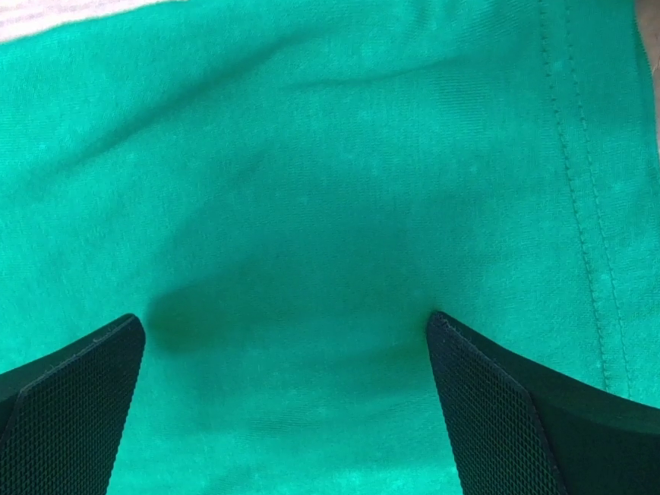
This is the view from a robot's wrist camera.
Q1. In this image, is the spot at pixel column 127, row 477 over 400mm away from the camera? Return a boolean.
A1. false

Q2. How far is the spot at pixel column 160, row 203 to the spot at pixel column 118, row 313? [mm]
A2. That's roughly 40mm.

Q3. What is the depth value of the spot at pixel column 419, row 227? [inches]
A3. Somewhere near 5.7in.

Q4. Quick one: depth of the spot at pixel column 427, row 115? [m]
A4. Close to 0.136m.

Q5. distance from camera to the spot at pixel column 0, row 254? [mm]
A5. Around 148mm.

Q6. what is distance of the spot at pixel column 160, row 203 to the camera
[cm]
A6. Looks like 14.3cm.

